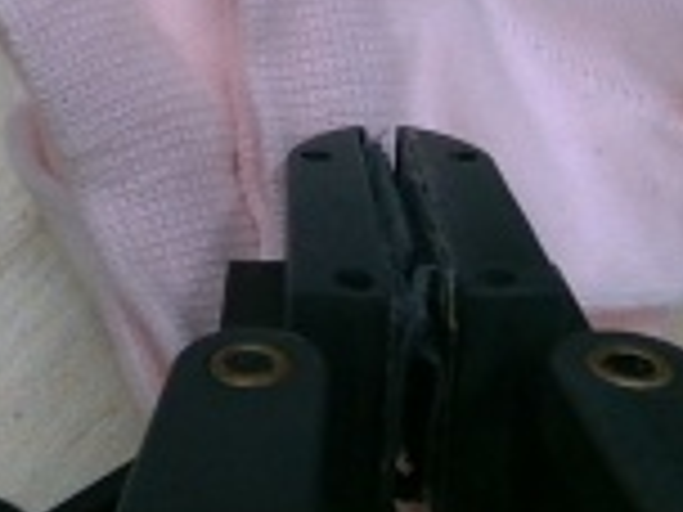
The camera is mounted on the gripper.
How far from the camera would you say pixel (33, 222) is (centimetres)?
about 12.0cm
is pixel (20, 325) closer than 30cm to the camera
yes
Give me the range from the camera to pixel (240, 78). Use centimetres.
about 9.7cm
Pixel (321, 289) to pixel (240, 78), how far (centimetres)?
about 3.0cm
